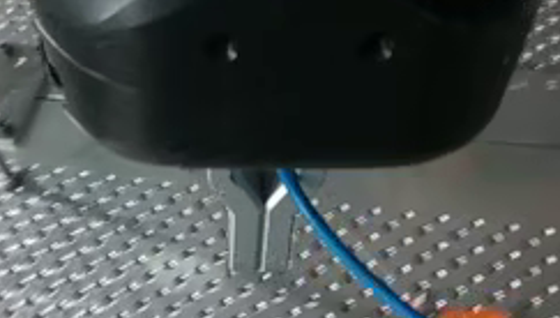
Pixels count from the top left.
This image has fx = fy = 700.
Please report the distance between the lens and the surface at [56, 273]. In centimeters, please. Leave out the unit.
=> 42.8
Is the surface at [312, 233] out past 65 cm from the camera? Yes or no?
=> no
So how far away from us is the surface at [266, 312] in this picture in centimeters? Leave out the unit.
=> 40.5
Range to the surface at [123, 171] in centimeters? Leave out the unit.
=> 48.0
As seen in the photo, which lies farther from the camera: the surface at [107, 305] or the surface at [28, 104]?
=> surface at [28, 104]
